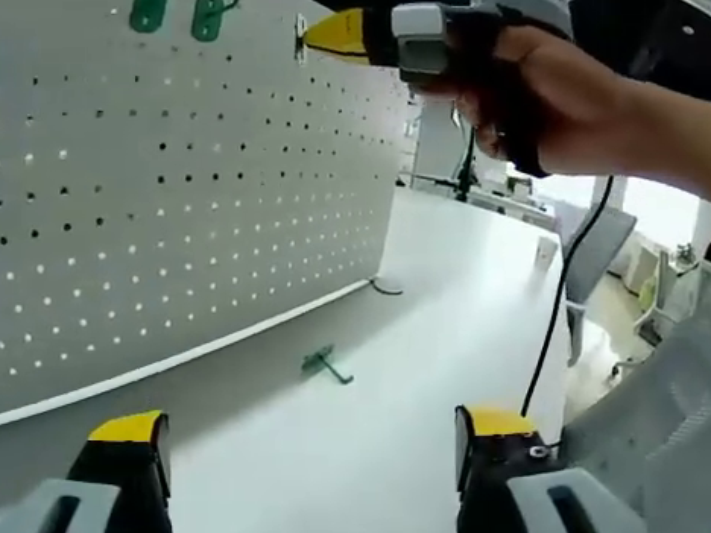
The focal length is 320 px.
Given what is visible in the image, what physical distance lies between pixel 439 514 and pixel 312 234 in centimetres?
32.0

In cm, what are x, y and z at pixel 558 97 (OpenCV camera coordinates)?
(12.3, -9.6, 14.2)

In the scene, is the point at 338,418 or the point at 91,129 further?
the point at 338,418

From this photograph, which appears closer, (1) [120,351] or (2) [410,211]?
(1) [120,351]

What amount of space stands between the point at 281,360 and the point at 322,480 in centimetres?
14.7

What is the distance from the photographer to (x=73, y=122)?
131mm

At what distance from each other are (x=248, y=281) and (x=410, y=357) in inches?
8.06

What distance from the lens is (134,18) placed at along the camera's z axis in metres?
0.131

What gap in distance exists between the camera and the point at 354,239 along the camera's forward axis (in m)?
0.463

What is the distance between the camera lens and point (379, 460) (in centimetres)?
22.4

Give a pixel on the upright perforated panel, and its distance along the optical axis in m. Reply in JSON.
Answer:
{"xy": [107, 182], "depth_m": 0.169}

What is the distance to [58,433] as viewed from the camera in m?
0.146

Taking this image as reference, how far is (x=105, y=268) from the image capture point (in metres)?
0.187

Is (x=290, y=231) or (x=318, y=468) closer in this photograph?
(x=318, y=468)

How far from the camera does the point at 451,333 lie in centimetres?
43.4

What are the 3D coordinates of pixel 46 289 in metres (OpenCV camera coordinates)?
(-0.216, 0.017, 0.148)

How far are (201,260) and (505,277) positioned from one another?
0.663 metres

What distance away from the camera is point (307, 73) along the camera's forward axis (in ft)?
0.926
